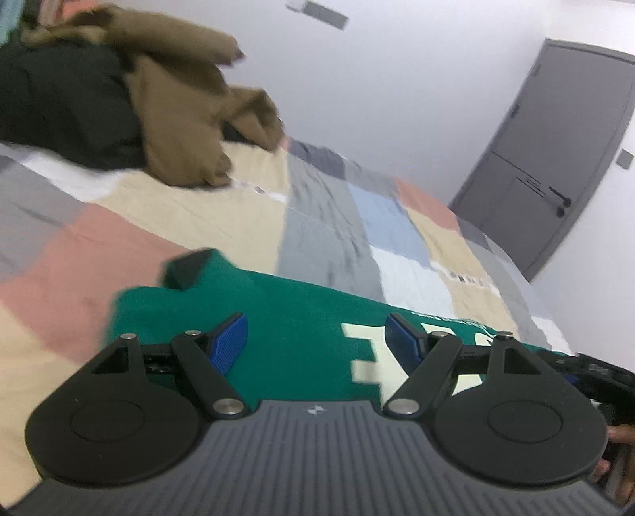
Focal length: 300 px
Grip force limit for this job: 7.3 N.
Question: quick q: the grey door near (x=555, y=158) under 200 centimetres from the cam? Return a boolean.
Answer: True

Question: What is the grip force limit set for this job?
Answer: The grip force limit is 7.3 N.

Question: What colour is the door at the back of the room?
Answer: The door is grey.

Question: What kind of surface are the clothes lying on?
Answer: A bed with a patchwork cover

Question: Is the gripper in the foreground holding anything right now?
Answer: No, its jaws are open and it doesn't appear to be holding anything.

